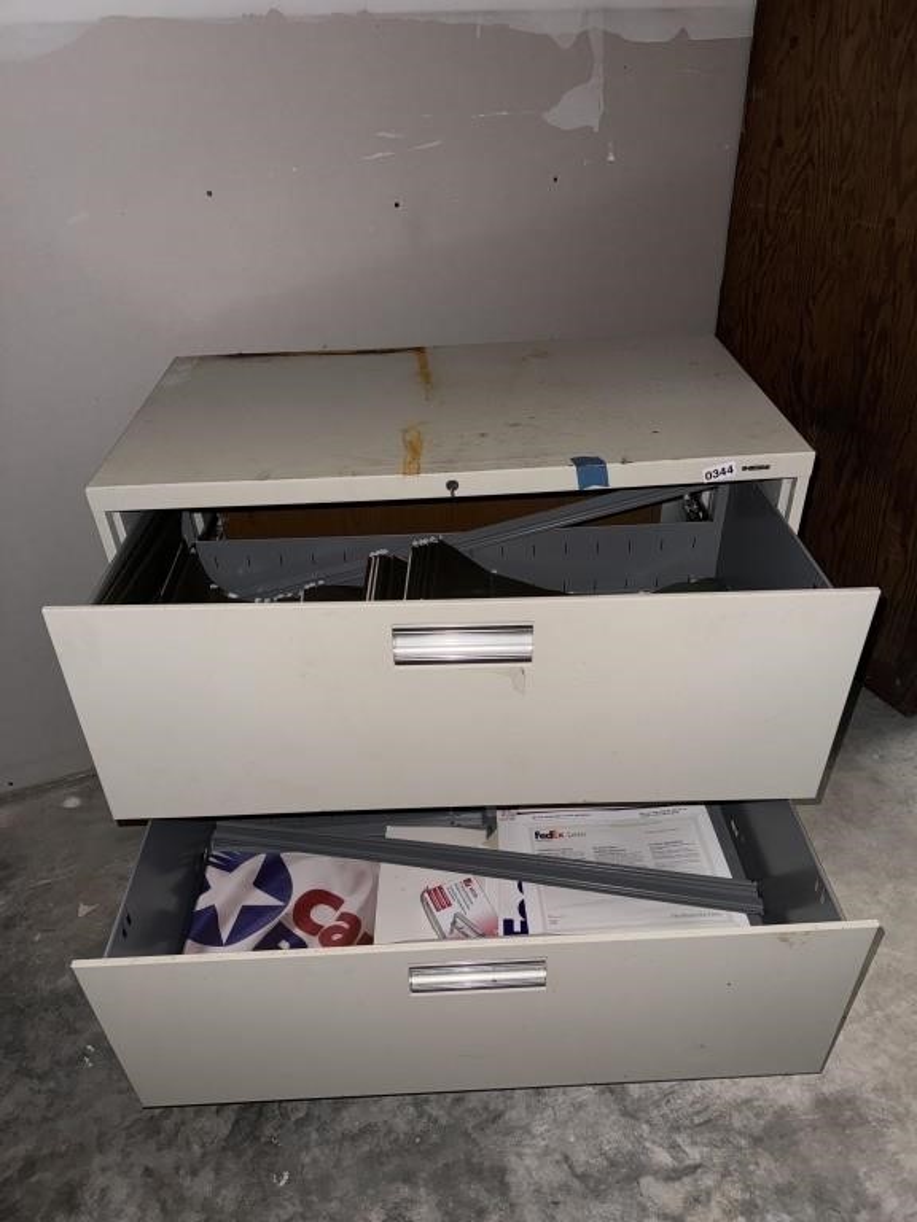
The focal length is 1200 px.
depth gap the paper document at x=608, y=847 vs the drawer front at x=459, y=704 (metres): 0.35
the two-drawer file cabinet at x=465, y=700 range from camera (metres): 1.27
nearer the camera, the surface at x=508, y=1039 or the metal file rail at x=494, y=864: surface at x=508, y=1039
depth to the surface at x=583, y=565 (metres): 1.71
